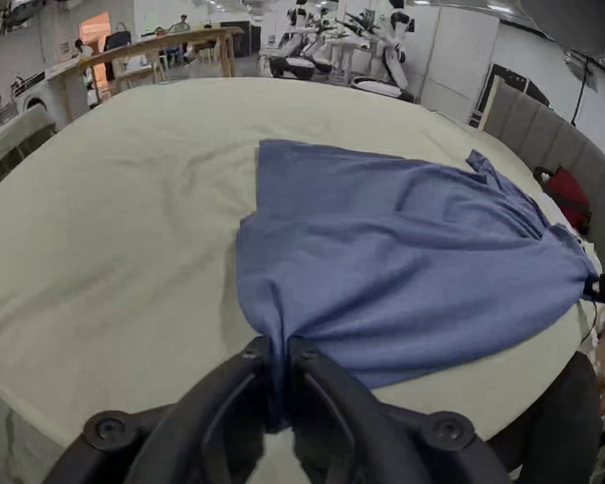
* **the point at (164, 389) vs the point at (423, 327) closest:** The point at (164, 389)
* **Euclidean the point at (164, 389)–the point at (423, 327):** 181 mm
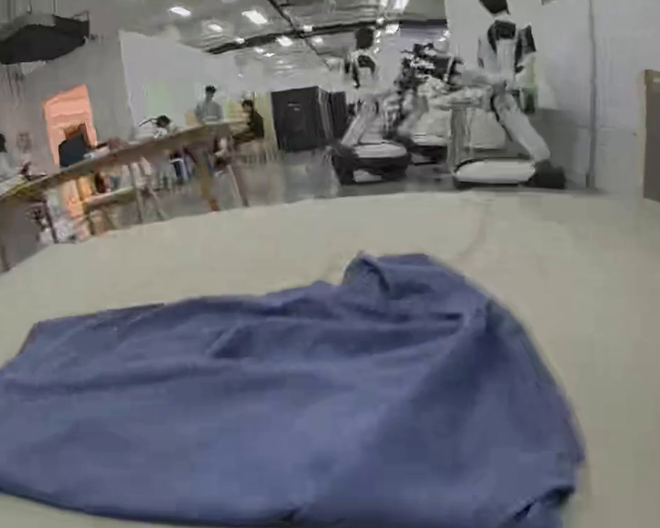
* **the point at (625, 324) vs the point at (576, 456) closest:** The point at (576, 456)
* **Euclidean the point at (625, 324)–the point at (25, 264):** 1588 mm
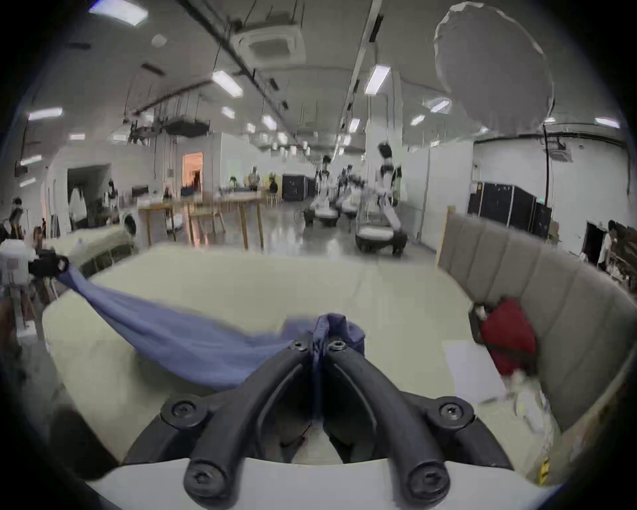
* **the point at (418, 240) vs the point at (166, 177) closest:** The point at (418, 240)
* **Euclidean the point at (418, 240)–the point at (323, 312):** 3093 mm
